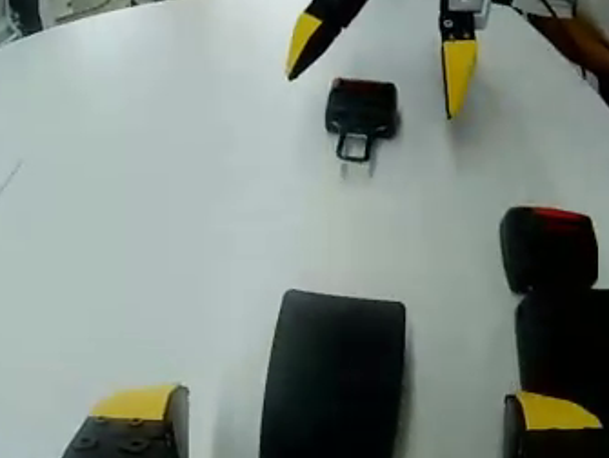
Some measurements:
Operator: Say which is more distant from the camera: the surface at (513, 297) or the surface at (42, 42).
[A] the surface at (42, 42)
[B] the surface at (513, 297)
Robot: [A] the surface at (42, 42)
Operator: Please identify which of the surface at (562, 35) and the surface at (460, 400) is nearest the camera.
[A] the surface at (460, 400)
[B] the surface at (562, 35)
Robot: [A] the surface at (460, 400)
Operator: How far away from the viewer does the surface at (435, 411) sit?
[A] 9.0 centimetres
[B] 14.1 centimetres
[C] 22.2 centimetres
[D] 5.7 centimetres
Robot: [B] 14.1 centimetres
